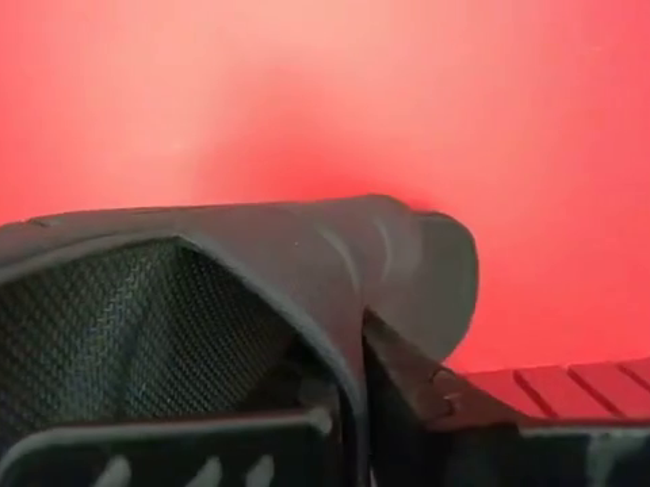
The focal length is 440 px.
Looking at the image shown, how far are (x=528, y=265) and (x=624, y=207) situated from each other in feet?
0.19

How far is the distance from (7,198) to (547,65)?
26.6 cm

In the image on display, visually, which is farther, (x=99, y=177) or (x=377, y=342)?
(x=99, y=177)

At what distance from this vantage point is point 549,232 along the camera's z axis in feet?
0.77

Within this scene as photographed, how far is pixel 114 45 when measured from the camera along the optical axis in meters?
0.19

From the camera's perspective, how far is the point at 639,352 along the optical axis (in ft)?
0.85

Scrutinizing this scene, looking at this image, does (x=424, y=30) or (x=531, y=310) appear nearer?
(x=424, y=30)

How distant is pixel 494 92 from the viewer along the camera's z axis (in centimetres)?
21.3

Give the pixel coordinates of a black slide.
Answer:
[220, 311]

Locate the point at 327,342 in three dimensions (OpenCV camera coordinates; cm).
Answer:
(0.0, 1.7, 7.5)

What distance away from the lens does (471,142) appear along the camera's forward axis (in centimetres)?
21.8

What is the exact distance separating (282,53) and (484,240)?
137 millimetres

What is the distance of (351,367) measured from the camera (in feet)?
0.25

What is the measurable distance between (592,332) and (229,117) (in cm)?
23.1

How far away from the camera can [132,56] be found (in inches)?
7.58

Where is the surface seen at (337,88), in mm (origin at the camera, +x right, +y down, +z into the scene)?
(6, -72, 205)

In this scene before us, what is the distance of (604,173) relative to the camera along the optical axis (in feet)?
0.75

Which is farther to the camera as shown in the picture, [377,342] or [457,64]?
[457,64]
